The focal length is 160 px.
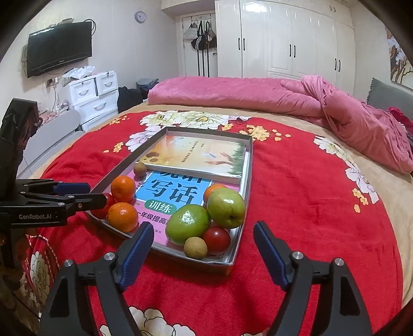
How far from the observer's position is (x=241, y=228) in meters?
0.158

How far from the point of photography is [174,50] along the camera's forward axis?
239.0 cm

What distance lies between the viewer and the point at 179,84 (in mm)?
746

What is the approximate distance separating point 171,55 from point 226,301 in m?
3.528

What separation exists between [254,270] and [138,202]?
0.187 meters

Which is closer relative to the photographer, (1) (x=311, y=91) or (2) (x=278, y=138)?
(2) (x=278, y=138)

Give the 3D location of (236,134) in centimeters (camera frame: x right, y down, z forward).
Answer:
(7.4, -10.9, 35.8)

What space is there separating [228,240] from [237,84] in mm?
778

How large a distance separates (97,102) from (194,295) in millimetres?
1616

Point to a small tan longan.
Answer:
(194, 247)

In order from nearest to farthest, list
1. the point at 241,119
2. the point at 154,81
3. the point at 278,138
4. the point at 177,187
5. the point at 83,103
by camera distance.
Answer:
the point at 177,187, the point at 278,138, the point at 241,119, the point at 83,103, the point at 154,81

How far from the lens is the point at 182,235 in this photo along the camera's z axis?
0.154m

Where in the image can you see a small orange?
[212, 189]

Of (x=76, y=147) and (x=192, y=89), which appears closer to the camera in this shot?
(x=76, y=147)

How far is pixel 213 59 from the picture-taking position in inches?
97.95

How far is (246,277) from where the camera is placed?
140mm

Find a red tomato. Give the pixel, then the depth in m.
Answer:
(217, 240), 0.150 m

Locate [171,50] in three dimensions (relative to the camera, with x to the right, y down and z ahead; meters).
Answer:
(-0.658, -2.613, 2.326)

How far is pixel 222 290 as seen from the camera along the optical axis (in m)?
0.134

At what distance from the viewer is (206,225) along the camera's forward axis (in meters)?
0.166
